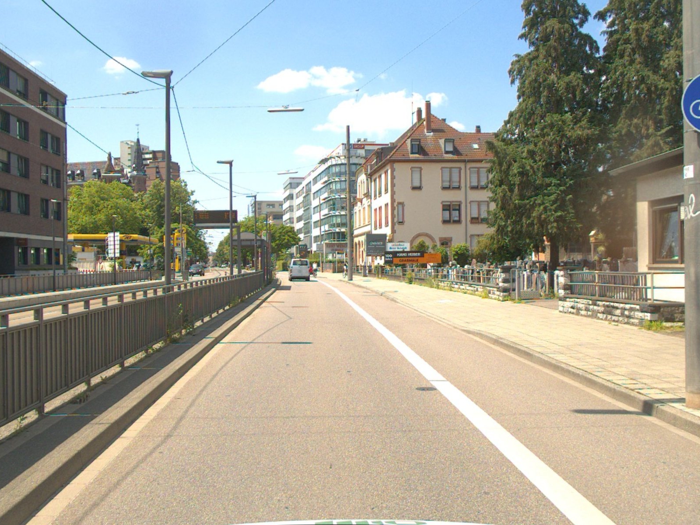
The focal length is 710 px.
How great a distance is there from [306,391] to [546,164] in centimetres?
2659

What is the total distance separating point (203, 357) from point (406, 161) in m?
63.1

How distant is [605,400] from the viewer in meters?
7.90

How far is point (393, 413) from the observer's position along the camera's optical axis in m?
7.06

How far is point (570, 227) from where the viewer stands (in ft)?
103

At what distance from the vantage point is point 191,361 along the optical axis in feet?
33.3

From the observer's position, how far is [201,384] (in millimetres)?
8430

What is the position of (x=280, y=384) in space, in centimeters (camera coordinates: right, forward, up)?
(-85, 869, -143)

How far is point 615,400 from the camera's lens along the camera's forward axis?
8037 millimetres

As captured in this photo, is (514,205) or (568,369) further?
(514,205)

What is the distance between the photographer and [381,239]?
72250mm

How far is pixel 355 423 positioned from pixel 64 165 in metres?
57.8

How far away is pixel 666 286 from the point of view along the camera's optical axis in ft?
56.3

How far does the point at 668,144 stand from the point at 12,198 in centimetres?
4715

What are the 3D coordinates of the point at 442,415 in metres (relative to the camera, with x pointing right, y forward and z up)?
(0.90, 6.92, -1.42)

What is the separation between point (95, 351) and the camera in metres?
7.96

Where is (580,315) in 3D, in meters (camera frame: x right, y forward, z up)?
(5.64, 17.42, -1.24)

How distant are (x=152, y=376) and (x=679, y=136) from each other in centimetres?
3061

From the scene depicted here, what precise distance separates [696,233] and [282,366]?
42.1ft

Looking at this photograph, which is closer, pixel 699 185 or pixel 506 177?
pixel 699 185

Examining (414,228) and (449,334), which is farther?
(414,228)

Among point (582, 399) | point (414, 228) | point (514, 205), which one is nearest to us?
point (582, 399)

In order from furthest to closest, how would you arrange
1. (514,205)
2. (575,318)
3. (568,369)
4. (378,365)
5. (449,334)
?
(514,205) → (575,318) → (449,334) → (378,365) → (568,369)
